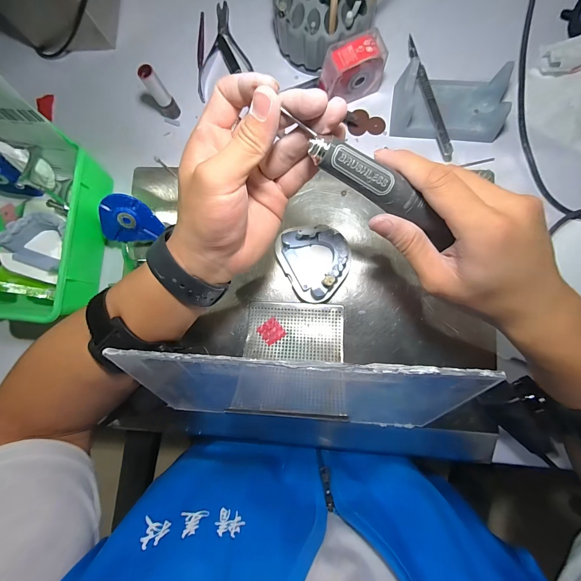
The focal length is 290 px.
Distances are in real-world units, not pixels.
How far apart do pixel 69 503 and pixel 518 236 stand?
0.342 metres

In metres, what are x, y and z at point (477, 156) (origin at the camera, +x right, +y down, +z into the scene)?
(0.198, -0.142, 0.309)

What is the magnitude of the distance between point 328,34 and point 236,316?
0.297 m

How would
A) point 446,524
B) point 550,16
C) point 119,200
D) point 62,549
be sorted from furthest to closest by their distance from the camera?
point 550,16 → point 119,200 → point 446,524 → point 62,549

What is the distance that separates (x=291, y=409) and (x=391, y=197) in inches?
7.31

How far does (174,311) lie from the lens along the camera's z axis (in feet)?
0.747

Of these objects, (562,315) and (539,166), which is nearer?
(562,315)

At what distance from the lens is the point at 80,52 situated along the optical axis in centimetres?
35.1

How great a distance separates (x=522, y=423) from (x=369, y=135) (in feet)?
1.018

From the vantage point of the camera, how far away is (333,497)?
279 millimetres

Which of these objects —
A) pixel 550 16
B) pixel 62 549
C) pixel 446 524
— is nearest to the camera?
pixel 62 549

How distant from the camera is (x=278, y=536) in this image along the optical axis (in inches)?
8.56

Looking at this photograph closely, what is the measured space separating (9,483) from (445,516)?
33.2 cm

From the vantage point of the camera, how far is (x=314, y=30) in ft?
0.926

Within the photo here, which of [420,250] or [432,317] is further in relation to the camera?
[432,317]

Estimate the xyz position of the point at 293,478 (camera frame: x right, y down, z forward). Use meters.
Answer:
(0.003, 0.189, 0.295)

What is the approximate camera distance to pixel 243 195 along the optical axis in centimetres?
18.8

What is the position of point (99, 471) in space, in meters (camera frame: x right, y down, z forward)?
(-0.306, 0.290, 0.467)

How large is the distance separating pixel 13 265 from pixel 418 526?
1.463 feet

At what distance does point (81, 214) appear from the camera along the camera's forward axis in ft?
0.940

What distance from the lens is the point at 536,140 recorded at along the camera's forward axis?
30.5 cm

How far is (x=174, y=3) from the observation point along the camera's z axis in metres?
0.356

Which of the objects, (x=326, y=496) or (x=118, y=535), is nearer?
(x=118, y=535)
